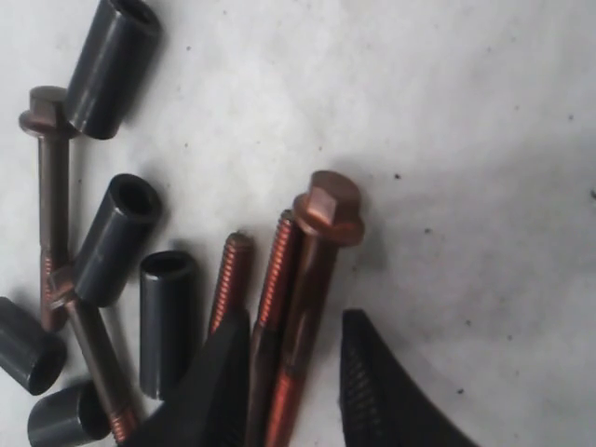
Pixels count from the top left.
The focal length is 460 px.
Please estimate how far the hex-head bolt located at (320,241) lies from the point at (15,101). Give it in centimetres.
11.5 cm
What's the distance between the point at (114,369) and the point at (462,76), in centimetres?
13.0 cm
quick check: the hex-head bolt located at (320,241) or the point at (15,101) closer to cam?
the hex-head bolt located at (320,241)
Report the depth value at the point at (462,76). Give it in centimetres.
9.7 cm
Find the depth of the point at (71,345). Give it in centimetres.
16.0 cm
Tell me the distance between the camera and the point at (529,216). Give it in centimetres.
9.8 cm
